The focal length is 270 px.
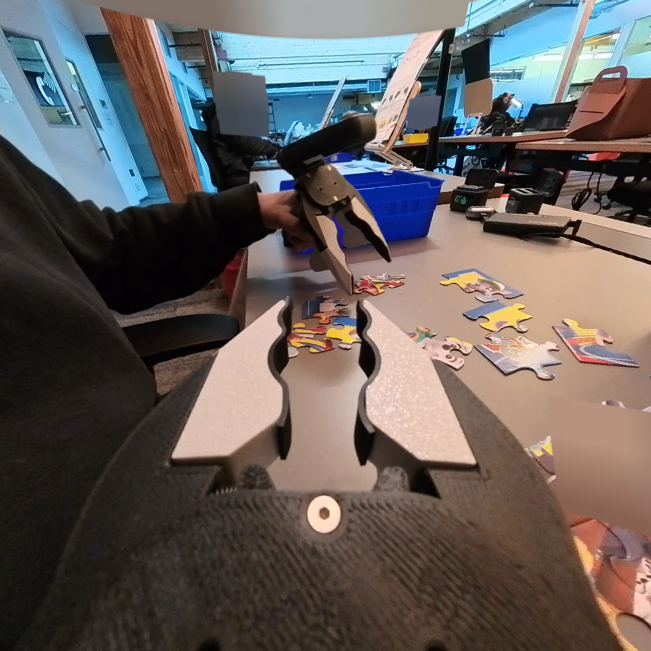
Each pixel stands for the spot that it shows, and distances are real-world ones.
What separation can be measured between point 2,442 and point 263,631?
0.176 m

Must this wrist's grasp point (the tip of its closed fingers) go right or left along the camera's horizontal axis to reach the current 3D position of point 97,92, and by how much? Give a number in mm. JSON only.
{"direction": "left", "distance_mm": 3357}

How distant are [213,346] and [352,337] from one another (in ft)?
0.667

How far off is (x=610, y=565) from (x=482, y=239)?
50.4cm

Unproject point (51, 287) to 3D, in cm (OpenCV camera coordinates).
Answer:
(-17.4, -2.4, 17.3)

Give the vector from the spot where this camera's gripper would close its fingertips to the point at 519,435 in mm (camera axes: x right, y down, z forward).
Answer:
(139, 93, 43)

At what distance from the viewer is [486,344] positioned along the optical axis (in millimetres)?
276

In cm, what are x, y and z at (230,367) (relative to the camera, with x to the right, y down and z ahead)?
(-3.1, 1.4, 8.8)

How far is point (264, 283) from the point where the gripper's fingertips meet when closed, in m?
0.291

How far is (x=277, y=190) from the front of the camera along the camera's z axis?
105.5 centimetres

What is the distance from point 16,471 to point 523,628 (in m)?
0.202

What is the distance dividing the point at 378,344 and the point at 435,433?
3.8cm

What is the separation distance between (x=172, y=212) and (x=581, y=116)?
8.023ft

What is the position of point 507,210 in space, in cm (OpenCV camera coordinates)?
(44.1, -27.9, 66.2)

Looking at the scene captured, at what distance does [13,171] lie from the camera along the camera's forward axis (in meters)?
0.213

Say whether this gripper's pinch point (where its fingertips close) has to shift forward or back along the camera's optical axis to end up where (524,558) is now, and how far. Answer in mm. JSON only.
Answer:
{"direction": "back", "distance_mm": 105}

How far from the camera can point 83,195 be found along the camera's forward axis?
11.343 ft

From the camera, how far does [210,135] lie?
73.52 inches

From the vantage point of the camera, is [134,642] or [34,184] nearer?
[134,642]

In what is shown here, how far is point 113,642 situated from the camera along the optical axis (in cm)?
3.7

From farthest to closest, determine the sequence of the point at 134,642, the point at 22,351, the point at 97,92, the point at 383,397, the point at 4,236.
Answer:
the point at 97,92 → the point at 4,236 → the point at 22,351 → the point at 383,397 → the point at 134,642

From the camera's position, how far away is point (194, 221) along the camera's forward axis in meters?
0.342

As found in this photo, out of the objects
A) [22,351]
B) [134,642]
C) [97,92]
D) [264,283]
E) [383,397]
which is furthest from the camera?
[97,92]

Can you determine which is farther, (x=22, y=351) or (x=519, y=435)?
(x=519, y=435)

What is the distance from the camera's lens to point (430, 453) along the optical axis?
0.211ft

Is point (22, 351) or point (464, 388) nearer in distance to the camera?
point (464, 388)

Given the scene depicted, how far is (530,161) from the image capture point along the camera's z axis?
2.048 metres
